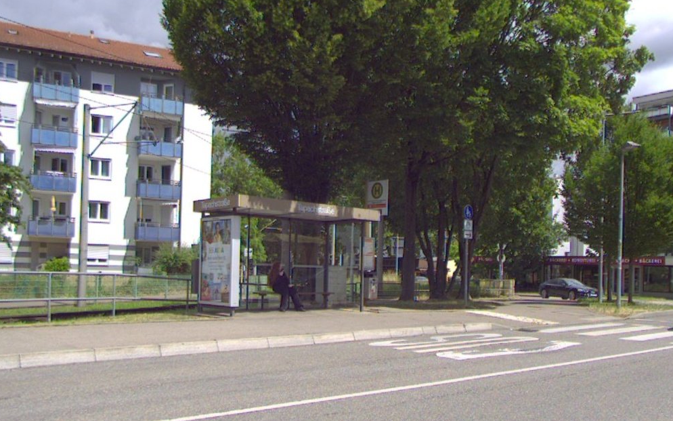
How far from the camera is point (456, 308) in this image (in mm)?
17756

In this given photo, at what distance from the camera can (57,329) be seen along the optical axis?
32.6 feet

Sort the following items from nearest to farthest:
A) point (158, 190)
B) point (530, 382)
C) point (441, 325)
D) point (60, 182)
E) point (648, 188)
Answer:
1. point (530, 382)
2. point (441, 325)
3. point (648, 188)
4. point (60, 182)
5. point (158, 190)

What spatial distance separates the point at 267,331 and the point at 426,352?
2.68m

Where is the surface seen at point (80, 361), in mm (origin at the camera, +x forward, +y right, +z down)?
(8538, -3378, 1900)

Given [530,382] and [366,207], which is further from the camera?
[366,207]

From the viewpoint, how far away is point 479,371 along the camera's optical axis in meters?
8.83

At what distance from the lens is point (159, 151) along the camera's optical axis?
4390cm

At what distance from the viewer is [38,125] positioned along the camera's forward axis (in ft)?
132

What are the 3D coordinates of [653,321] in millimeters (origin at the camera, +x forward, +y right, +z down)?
(17130, 7985, 2706)

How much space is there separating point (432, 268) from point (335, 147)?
13.1 metres

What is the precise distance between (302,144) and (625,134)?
14437 millimetres

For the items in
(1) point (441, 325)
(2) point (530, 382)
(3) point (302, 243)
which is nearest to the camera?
(2) point (530, 382)

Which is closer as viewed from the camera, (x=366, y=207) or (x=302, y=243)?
(x=366, y=207)

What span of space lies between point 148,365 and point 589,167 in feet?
70.8

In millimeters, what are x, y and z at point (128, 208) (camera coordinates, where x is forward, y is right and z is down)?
(43828, -13898, -103)

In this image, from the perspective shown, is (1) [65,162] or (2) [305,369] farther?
(1) [65,162]

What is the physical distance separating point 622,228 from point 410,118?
11663mm

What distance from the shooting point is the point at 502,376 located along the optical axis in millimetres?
8415

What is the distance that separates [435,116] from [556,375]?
11.2 m

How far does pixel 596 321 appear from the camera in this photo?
55.3ft

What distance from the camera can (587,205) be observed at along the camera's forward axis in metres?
27.4

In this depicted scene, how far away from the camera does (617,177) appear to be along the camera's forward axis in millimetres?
28234
